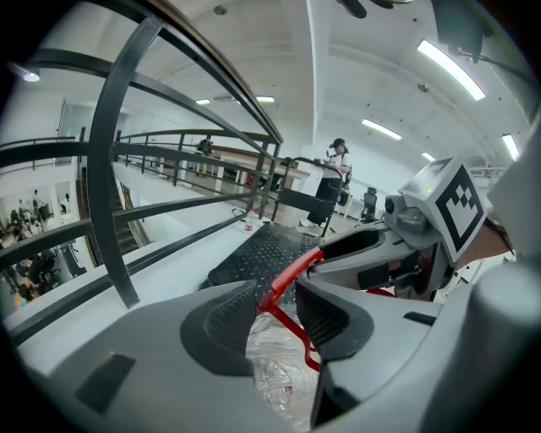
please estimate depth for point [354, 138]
Approx. 3.87 m

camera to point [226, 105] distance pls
Approx. 4.46 m

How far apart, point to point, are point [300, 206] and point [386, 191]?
Approx. 5.16 m

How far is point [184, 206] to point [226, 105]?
Approx. 6.74 m

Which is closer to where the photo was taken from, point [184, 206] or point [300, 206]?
Point [184, 206]

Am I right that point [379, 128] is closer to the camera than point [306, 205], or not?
No

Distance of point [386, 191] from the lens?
Approx. 4.09 m

